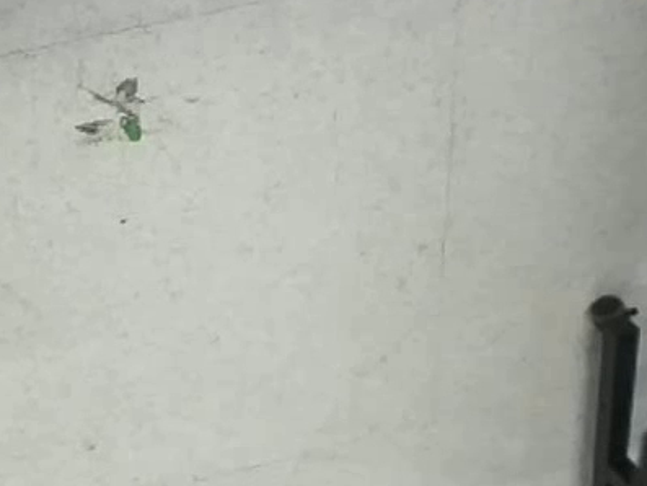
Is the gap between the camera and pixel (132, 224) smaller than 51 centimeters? no
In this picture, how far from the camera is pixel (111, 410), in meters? ~1.369 meters
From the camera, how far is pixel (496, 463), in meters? ~1.660 meters
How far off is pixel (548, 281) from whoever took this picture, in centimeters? ~152.8 centimeters
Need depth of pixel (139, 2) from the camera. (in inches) ~45.4 inches
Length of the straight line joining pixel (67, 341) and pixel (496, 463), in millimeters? ~654 millimeters
